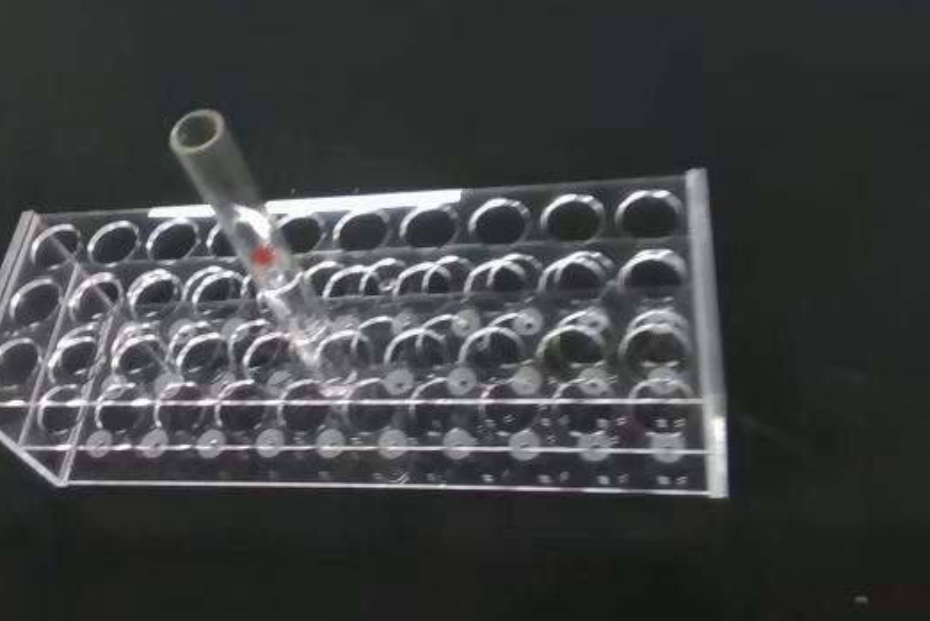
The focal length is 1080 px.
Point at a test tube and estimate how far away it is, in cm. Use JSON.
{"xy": [205, 146], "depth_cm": 29.5}
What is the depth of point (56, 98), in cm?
56.0
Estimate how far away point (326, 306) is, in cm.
36.8
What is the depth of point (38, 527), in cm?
41.2
